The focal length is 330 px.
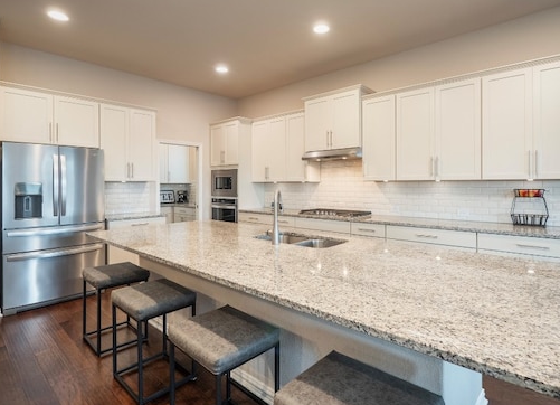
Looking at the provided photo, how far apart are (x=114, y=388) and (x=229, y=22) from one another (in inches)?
128

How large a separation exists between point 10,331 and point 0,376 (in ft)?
2.83

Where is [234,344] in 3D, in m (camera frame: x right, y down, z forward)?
(-0.20, 0.63, 1.50)

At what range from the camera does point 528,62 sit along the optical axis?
9.04 ft

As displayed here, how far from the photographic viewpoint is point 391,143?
3.74 meters

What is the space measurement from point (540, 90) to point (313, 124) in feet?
8.28

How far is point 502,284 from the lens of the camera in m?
1.23

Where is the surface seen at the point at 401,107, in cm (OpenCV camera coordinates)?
(140, -108, 363)

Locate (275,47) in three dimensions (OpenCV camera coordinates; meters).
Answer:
(-0.04, -1.84, 3.85)

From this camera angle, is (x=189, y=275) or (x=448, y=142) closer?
(x=189, y=275)

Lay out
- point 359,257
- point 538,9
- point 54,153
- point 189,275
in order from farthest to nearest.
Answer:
point 54,153, point 538,9, point 189,275, point 359,257

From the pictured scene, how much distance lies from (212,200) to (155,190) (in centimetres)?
103

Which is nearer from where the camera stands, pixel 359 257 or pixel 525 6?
pixel 359 257

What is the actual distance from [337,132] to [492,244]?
223 centimetres

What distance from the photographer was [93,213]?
400 cm

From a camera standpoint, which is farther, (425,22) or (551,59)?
(425,22)

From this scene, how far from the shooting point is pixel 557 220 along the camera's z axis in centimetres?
290

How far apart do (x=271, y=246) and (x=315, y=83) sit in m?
3.59

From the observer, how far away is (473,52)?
11.0 ft

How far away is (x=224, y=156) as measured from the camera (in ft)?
18.4

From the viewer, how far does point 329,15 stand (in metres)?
3.08

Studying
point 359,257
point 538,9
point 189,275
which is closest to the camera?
point 359,257

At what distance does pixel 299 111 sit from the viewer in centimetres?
476
